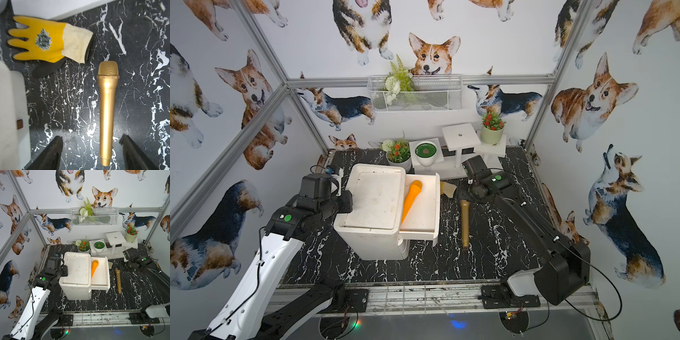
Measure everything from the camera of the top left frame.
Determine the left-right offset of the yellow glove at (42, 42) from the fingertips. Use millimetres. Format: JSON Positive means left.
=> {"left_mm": 125}
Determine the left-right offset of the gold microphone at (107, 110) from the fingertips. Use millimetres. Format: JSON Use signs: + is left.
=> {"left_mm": -32}
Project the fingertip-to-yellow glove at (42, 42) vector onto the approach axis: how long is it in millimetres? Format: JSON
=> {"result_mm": 193}
